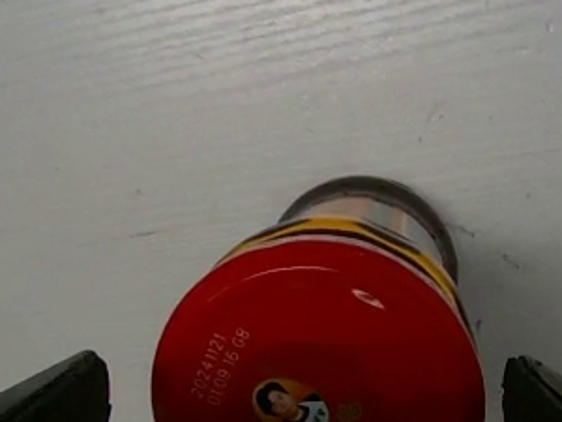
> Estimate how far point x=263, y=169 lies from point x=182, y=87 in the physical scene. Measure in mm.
41 millimetres.
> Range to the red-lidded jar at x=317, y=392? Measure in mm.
136 millimetres.
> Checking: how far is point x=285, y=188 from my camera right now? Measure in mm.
269 millimetres.
